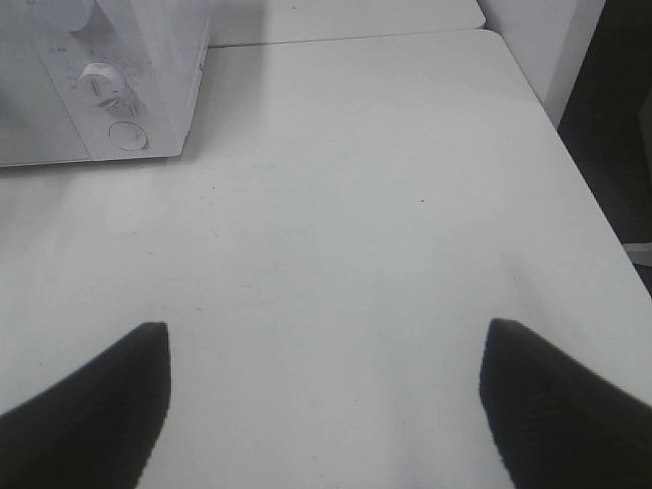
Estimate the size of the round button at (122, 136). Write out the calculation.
True size ≈ 3.5 cm
Edge pixels: (109, 136), (146, 136)
Size in the image = 146 - 109 = 37 px
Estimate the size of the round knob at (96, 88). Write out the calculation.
True size ≈ 3.9 cm
Edge pixels: (86, 99), (116, 69)
Size in the image = √((116 - 86)² + (99 - 69)²) = 42 px
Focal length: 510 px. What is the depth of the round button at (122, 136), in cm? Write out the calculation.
Distance = focal length · true size / size in the image = 510 · 3.5 / 37 = 48.2 cm
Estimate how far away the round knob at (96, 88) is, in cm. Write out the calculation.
Distance = focal length · true size / size in the image = 510 · 3.9 / 42 = 47.4 cm
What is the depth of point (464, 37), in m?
0.695
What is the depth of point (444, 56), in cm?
66.6
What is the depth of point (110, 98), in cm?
45.4
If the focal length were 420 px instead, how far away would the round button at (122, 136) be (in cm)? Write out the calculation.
Distance = focal length · true size / size in the image = 420 · 3.5 / 37 = 39.7 cm
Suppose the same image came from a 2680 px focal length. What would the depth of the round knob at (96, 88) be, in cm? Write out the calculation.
Distance = focal length · true size / size in the image = 2680 · 3.9 / 42 = 248.9 cm
